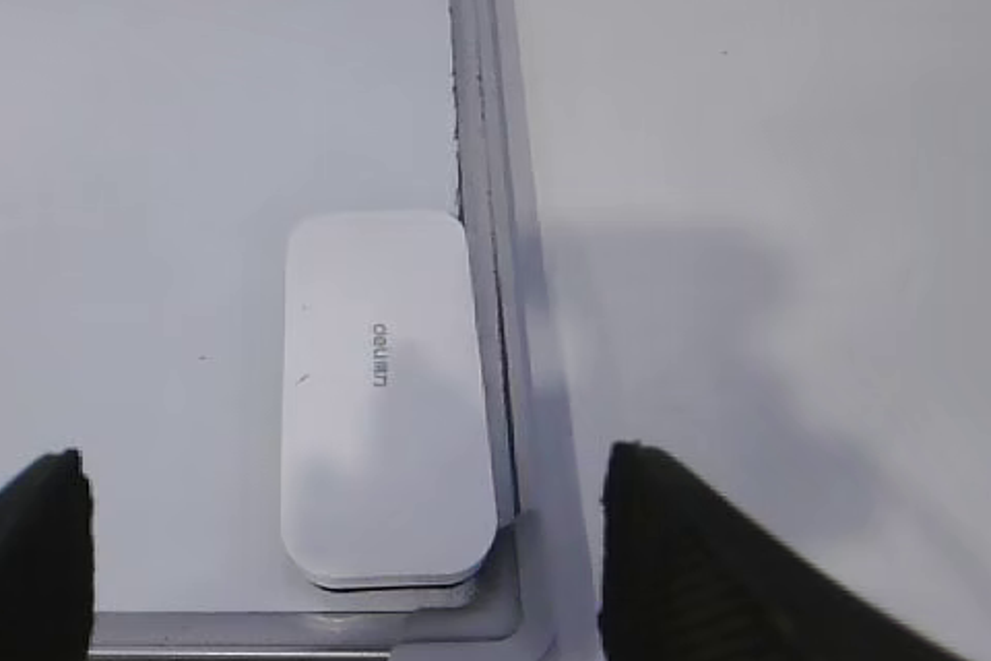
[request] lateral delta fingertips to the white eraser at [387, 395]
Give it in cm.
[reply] right 1.7 cm
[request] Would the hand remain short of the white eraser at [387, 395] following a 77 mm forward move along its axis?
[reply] yes
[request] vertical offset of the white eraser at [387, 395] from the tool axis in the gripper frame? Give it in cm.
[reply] down 8.4 cm
